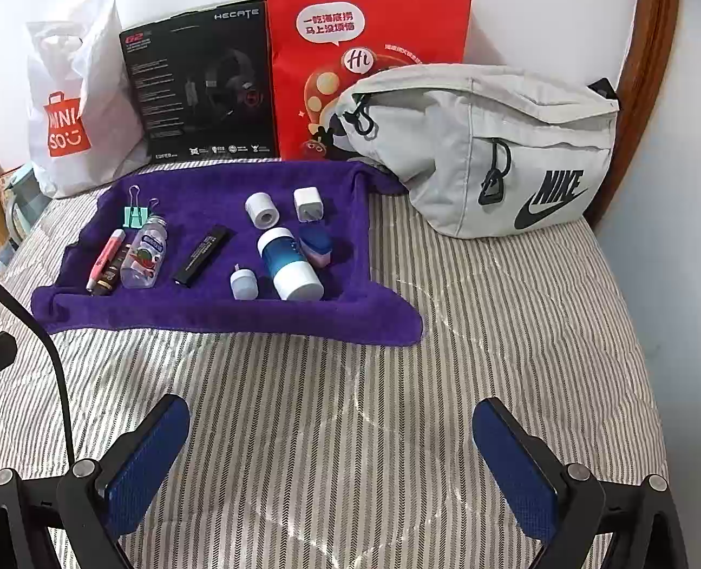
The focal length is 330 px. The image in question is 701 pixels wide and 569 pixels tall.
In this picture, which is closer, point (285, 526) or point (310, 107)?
point (285, 526)

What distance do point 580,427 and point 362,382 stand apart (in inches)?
8.17

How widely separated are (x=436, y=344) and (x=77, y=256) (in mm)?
392

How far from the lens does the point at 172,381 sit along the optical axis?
0.24 metres

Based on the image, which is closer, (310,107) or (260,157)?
(310,107)

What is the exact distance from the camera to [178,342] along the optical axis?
0.27 meters

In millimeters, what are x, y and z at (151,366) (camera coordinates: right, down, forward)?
(-175, 71, 249)

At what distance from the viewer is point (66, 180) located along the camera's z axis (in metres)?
0.37

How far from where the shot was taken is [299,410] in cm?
23.8

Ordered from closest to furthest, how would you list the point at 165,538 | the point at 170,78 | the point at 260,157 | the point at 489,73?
the point at 165,538
the point at 489,73
the point at 170,78
the point at 260,157

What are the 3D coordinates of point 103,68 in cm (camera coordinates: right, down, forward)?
(-32.0, -29.6, 28.0)

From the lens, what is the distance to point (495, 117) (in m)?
0.27

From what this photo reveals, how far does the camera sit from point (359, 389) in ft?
0.82

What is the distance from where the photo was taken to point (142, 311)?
251 mm

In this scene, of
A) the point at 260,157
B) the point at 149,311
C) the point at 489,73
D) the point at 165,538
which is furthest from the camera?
the point at 260,157

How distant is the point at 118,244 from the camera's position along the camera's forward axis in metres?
0.33

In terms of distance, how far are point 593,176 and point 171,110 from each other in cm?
57.3

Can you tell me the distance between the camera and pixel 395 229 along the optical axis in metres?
0.36

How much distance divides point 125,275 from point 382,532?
32.1 centimetres

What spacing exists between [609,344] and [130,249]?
1.691 ft

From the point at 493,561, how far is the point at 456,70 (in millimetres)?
406

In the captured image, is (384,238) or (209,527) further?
(384,238)

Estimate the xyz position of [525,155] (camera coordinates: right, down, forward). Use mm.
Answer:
(178, -131, 285)
